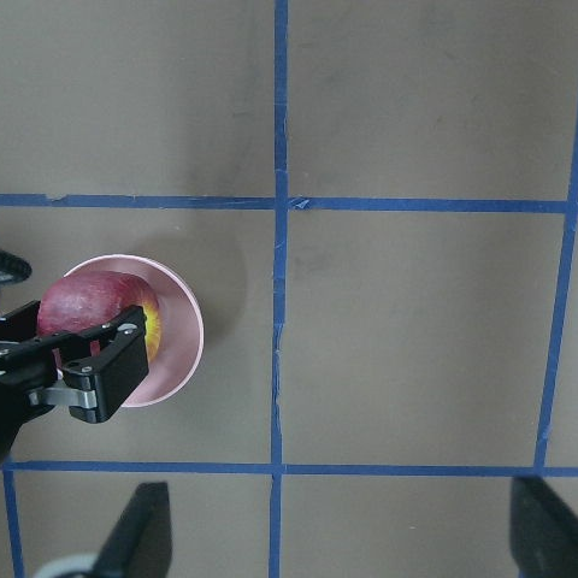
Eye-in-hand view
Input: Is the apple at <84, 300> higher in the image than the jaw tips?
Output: Yes.
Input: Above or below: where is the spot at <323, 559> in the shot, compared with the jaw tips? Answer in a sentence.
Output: The spot at <323, 559> appears below the jaw tips in the shot.
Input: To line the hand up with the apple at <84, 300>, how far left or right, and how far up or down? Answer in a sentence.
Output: Aiming the tool tip at the apple at <84, 300> without moving forward requires 14.8 centimetres to the left and 3.1 centimetres up.
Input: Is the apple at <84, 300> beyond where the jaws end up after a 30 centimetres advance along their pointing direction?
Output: no
